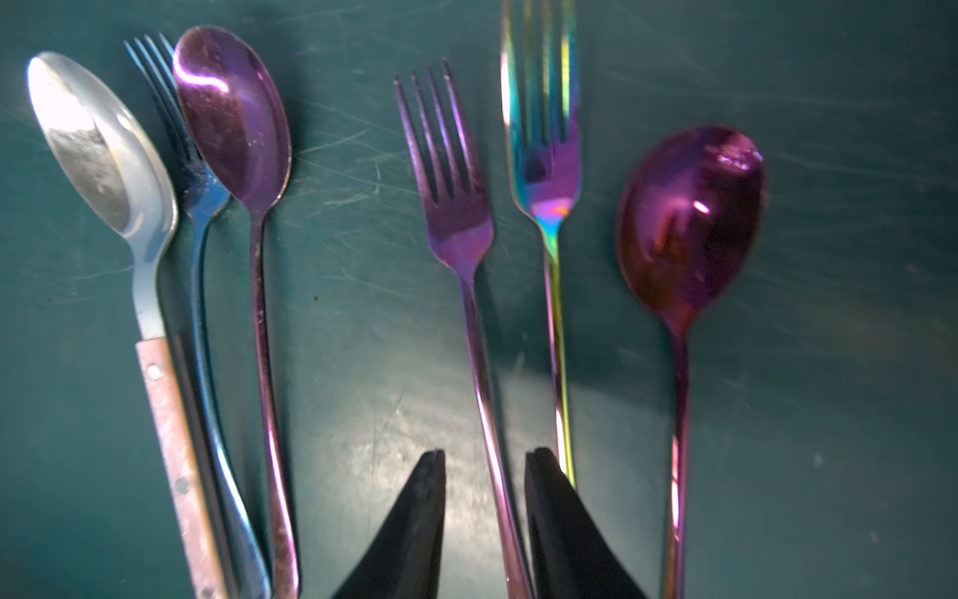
Q1. Out of the rainbow fork at (x=550, y=171) and the purple spoon at (x=234, y=120), which is closer to the end effector?
A1. The rainbow fork

Q2. For alignment with the magenta spoon at (x=689, y=223), is a rightward move of the end effector required?
A2. Yes

Q3. How far ahead of the fingertips, along the gripper's axis, is the blue fork at (x=200, y=191)?
A3. 2.8 inches

Q4. The silver spoon at (x=100, y=144) vs the purple fork at (x=458, y=218), closer to tool tip?
A4. The purple fork

